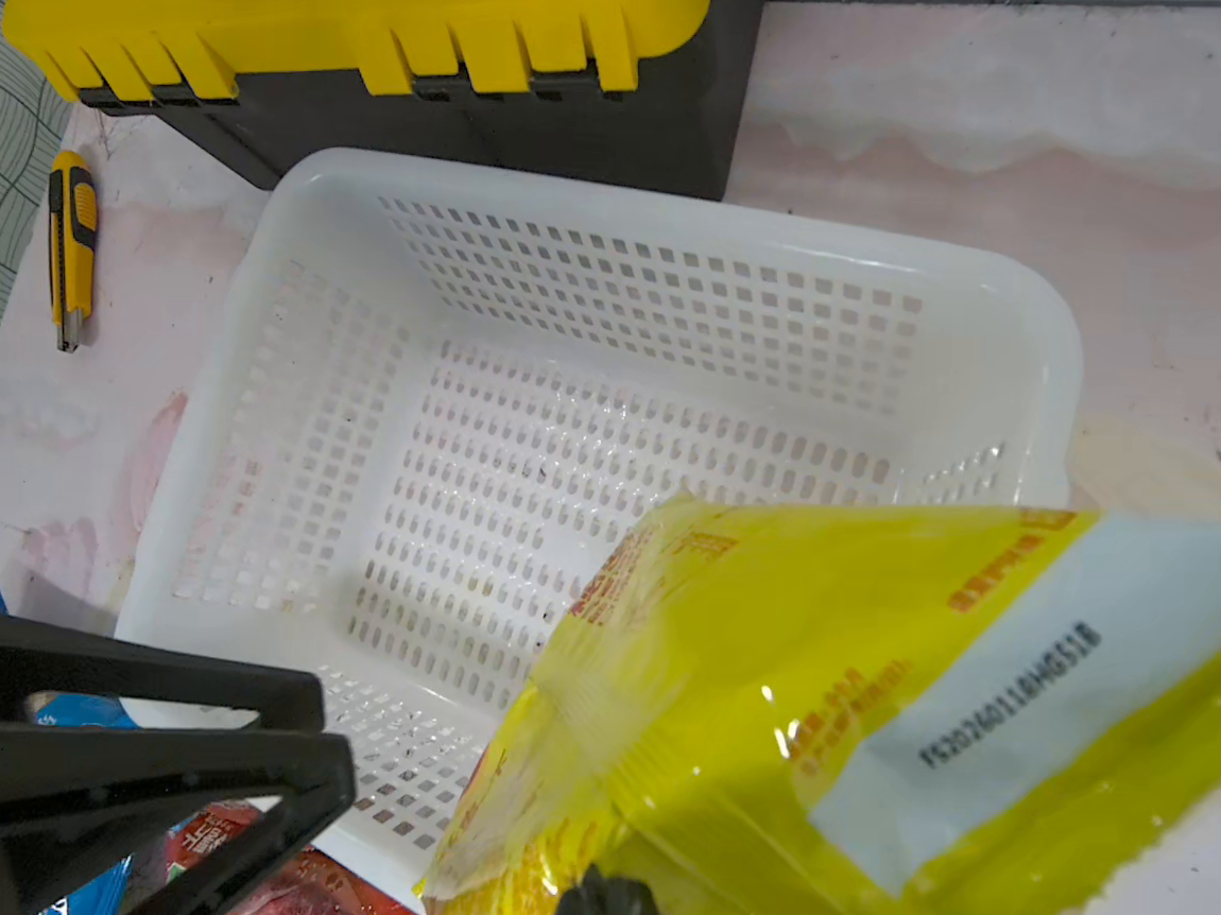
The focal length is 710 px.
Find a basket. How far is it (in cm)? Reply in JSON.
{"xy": [503, 355], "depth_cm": 40.5}
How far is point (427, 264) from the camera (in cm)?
37.7
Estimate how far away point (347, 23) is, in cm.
27.8
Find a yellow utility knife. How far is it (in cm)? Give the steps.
Pixel: (71, 191)
Edge pixels: (71, 151), (75, 348)
Size in the image = √((75 - 71)² + (348 - 151)²) = 197 px
Real size ≈ 15.0 cm
Depth = focal length · real size / size in the image = 710 · 15.0 / 197 = 54.1 cm
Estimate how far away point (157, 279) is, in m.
0.520
